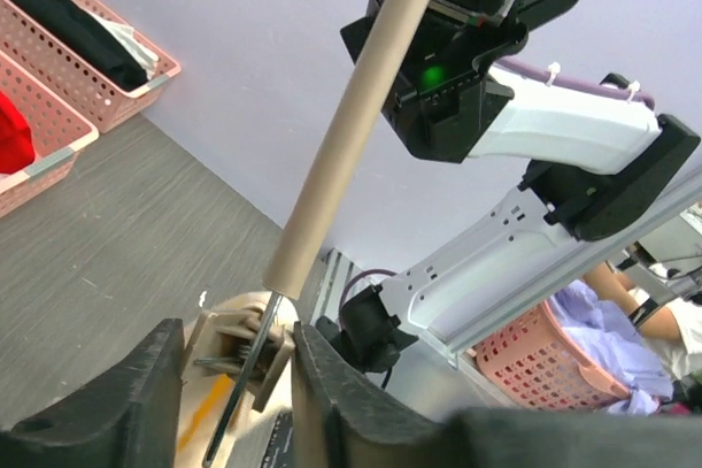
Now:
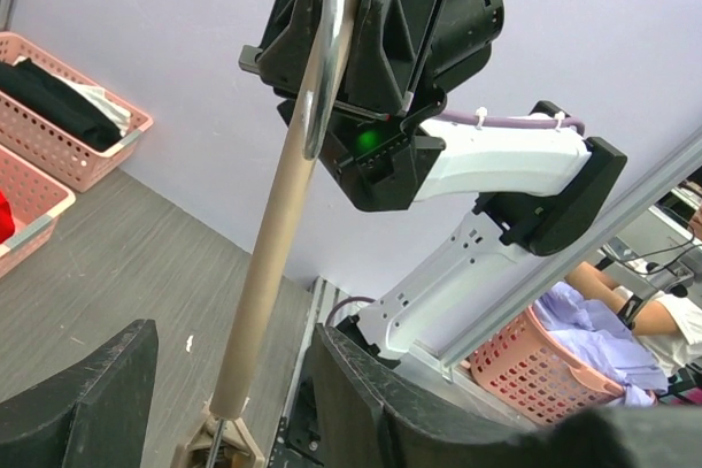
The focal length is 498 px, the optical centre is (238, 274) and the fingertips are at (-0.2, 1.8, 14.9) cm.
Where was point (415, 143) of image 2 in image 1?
[485, 84]
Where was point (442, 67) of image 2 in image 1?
out of view
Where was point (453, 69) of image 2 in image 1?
[539, 4]
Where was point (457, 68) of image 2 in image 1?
[543, 4]
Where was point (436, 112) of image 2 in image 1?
[513, 50]
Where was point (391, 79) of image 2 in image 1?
out of view
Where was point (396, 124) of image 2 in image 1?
[469, 60]
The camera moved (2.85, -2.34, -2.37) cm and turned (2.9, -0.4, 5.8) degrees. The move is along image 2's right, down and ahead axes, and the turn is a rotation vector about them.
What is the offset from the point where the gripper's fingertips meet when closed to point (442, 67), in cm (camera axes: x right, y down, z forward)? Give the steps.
Same point in image 1: out of view, so can't triangulate
Depth ~ 30.5 cm
Right of the camera ~ 12.6 cm
Down from the camera ~ -12.8 cm
Offset = (right, down, depth) - fingertips = (12.6, -12.8, 30.5) - (-0.2, 1.8, 14.9) = (12.8, -14.6, 15.6) cm
Between the fingers? no
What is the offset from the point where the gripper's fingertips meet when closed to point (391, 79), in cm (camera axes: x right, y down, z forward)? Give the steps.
Same point in image 1: out of view, so can't triangulate
Depth ~ 21.2 cm
Right of the camera = (x - centre x) * depth / focal length = (391 - 238) * 21.2 / 498 = 6.5 cm
Down from the camera = (y - centre y) * depth / focal length = (79 - 274) * 21.2 / 498 = -8.3 cm
Offset = (right, down, depth) - fingertips = (6.5, -8.3, 21.2) - (-0.2, 1.8, 14.9) = (6.7, -10.1, 6.3) cm
Between the fingers? no
